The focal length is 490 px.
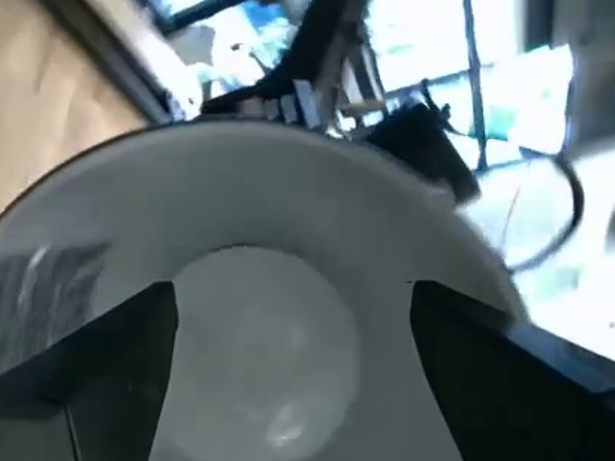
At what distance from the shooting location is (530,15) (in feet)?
11.306

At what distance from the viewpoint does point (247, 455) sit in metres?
0.152

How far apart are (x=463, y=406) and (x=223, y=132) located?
72mm

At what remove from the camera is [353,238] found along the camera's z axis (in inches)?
5.23

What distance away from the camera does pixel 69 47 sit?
0.567 metres

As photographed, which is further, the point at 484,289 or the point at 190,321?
the point at 190,321

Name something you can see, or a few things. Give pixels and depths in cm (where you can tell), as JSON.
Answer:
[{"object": "lightbulb", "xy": [252, 340], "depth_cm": 15.5}, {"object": "shade", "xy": [42, 300]}]

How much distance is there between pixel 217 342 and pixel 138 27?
0.699 meters

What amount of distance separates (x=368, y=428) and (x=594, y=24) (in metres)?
4.072

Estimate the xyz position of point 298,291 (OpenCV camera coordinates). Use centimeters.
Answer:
(-0.3, 1.9, 15.4)

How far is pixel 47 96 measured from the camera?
510 mm

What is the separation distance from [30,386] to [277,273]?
0.329ft

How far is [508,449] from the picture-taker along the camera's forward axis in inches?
3.06

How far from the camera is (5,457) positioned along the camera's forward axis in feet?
0.142

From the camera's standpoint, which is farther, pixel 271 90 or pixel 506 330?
pixel 271 90

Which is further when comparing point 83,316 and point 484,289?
point 83,316

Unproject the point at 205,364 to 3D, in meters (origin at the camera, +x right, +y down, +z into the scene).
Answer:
(-0.033, 0.043, 0.155)

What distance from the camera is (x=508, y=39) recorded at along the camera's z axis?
139.91 inches
